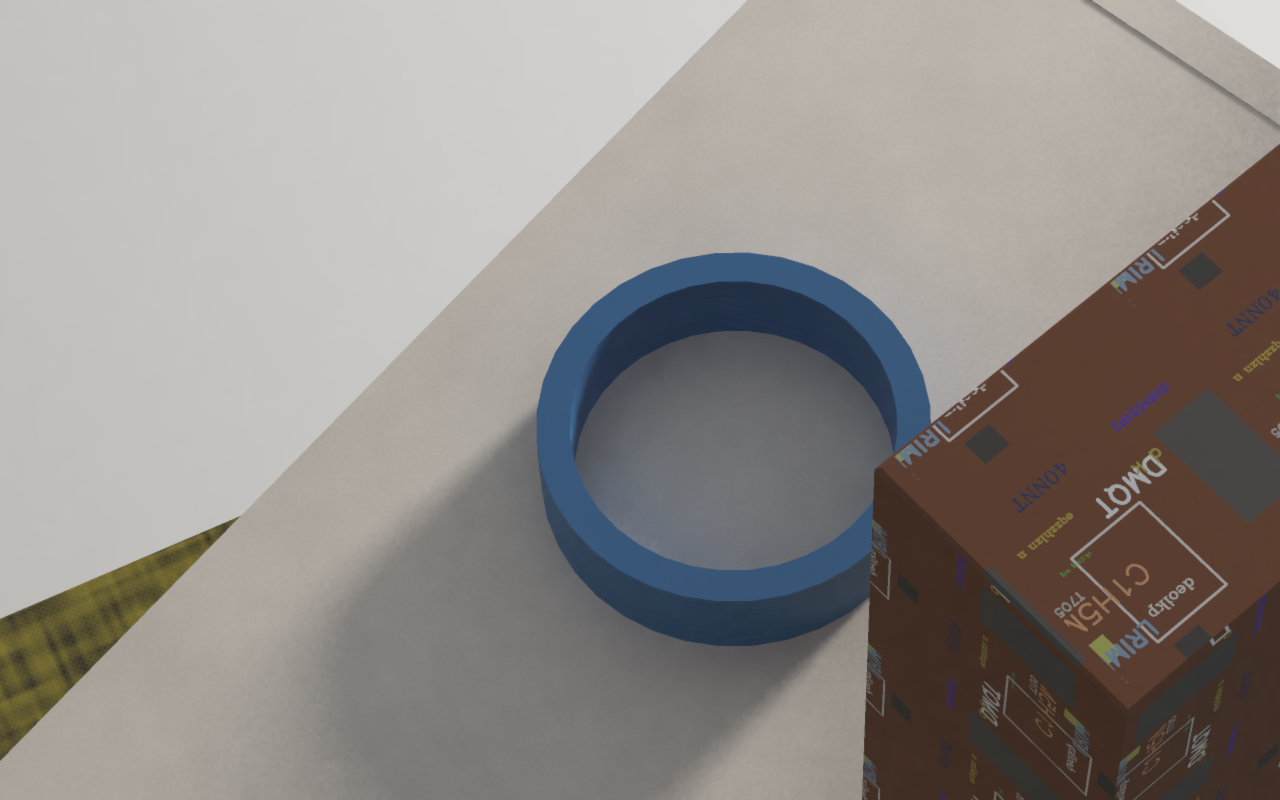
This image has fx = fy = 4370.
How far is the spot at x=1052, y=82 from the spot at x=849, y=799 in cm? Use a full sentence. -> The actual distance between the spot at x=1052, y=82 and the spot at x=849, y=799 is close to 19.9 centimeters.
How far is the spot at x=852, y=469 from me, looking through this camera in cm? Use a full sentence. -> From the lens, the spot at x=852, y=469 is about 103.2 centimeters away.
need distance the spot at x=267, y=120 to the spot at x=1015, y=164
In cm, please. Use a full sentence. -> The distance from the spot at x=267, y=120 to the spot at x=1015, y=164 is 128.0 centimeters.
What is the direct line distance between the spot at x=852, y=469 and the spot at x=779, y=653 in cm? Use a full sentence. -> Measured in 3D, the distance from the spot at x=852, y=469 to the spot at x=779, y=653 is 5.1 centimeters.
